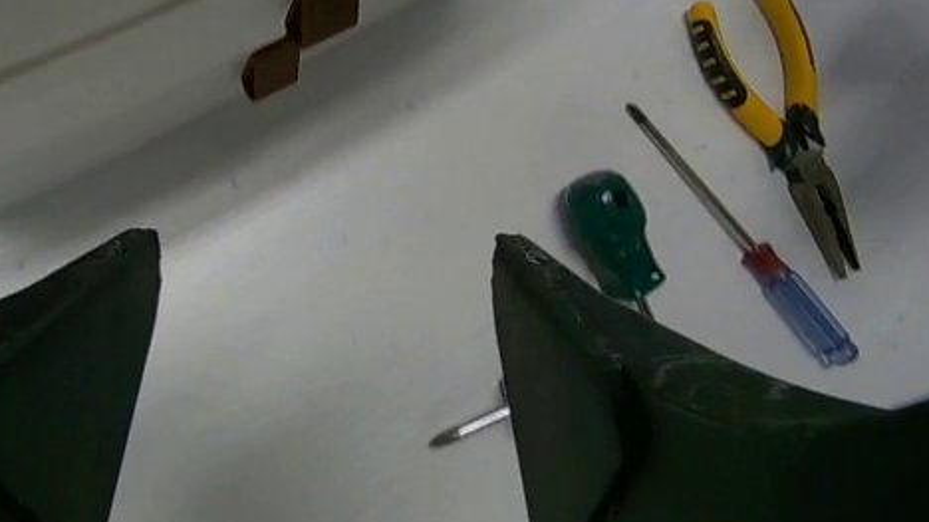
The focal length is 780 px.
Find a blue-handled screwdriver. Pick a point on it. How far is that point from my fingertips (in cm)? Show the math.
Where the fingertips would meet: at (322, 250), depth: about 14.9 cm
Blue-handled screwdriver: at (787, 292), depth: about 39.3 cm
Ahead = object depth - fingertip depth = 39.3 - 14.9 = 24.4 cm
Right of the fingertips: about 22.7 cm
Down from the fingertips: about 5.0 cm
Total distance = sqrt(ahead^2 + right^2 + down^2) = sqrt(24.4^2 + 22.7^2 + 5.0^2) = 33.7 cm
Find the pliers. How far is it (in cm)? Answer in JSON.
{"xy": [791, 139], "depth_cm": 41.0}
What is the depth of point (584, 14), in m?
0.40
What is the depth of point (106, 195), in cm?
32.1
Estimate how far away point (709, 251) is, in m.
0.40
